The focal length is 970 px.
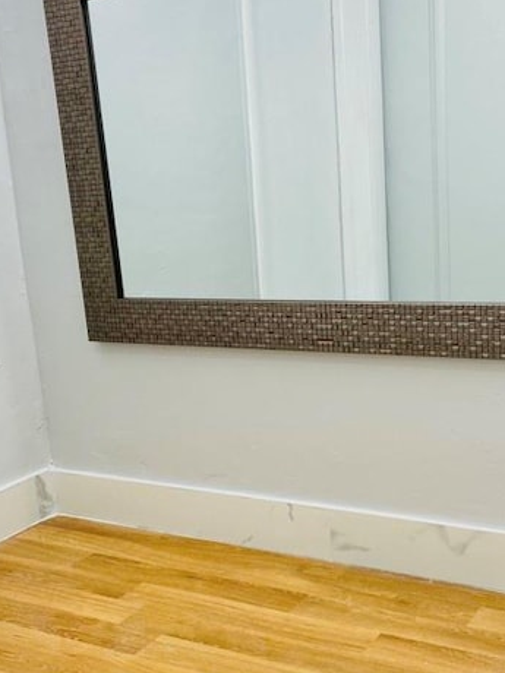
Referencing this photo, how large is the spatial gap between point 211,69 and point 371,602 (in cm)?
86

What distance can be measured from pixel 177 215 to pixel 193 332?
19 centimetres

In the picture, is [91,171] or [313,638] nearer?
[313,638]

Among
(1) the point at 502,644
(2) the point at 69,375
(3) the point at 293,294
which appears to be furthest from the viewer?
(2) the point at 69,375

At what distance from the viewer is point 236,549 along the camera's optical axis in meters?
1.65

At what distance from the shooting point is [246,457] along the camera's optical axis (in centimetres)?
163

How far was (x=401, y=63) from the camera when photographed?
4.51ft

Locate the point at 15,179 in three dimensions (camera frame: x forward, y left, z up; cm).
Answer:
(176, 42, 28)

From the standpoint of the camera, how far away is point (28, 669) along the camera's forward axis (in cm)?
133

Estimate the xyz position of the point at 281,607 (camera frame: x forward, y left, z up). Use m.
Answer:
(1.44, -0.04, -0.40)

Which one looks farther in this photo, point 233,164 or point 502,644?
point 233,164

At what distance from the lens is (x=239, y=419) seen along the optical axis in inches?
63.8

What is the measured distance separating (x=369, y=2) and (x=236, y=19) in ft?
0.73

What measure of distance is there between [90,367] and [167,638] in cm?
56

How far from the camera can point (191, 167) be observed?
1.59 m

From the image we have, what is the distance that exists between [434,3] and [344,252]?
0.37m

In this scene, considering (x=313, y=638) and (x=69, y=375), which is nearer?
(x=313, y=638)

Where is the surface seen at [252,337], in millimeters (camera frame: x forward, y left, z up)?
(1557, 0, -2)

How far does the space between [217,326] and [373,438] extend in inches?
12.3

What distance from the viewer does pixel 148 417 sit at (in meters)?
1.72

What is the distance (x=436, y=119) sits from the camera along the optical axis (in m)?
1.36

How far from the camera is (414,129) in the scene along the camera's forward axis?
138 cm

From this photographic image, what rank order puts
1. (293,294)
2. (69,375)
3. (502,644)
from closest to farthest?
(502,644) → (293,294) → (69,375)
